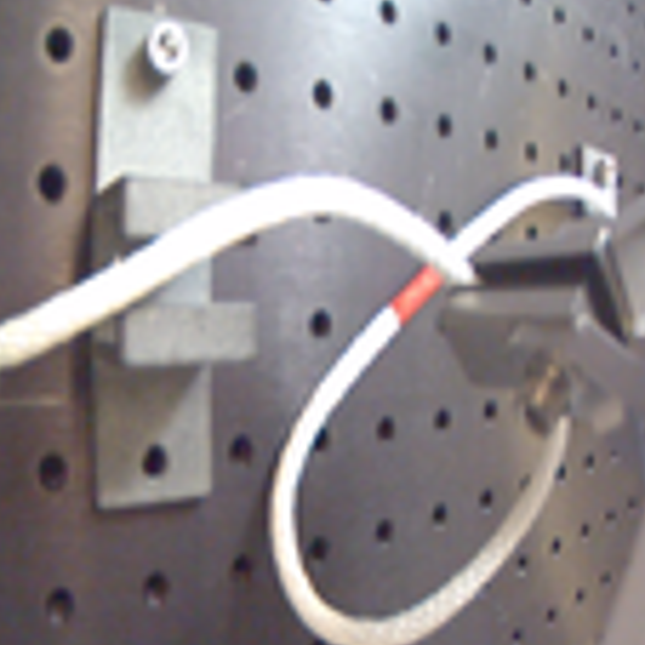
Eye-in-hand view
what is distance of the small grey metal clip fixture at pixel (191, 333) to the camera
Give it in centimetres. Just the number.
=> 11.6
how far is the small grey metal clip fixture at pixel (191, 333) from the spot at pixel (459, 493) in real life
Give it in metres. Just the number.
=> 0.123
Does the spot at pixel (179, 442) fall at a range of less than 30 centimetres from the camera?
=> Yes
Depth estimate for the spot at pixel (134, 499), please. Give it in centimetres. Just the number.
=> 13.5
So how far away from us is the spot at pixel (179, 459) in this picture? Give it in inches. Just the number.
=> 5.6
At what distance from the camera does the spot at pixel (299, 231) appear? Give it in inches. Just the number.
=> 6.4
